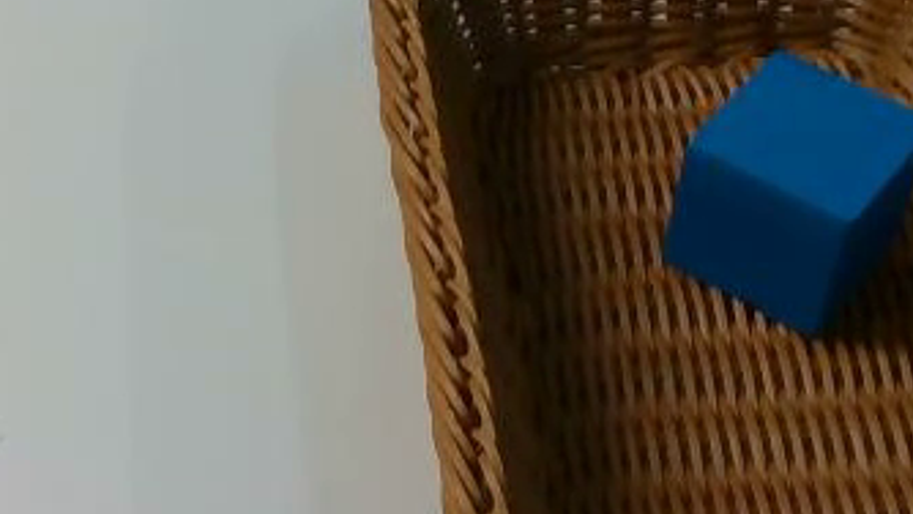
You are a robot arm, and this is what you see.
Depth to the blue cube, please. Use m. 0.462 metres
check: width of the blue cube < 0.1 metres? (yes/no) Yes
